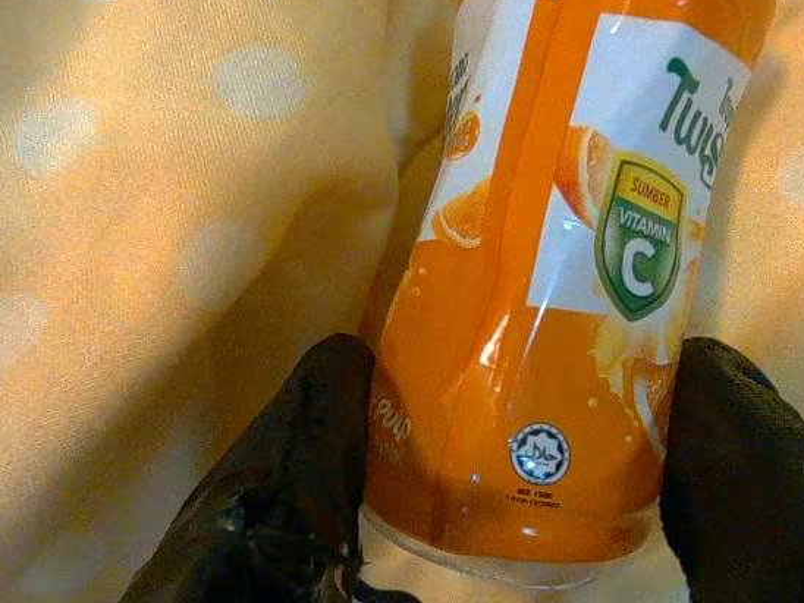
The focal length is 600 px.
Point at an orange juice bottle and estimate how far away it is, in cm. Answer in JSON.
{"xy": [543, 263], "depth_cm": 7.5}
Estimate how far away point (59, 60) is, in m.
0.08
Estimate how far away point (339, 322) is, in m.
0.11
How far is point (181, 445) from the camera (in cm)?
8.6
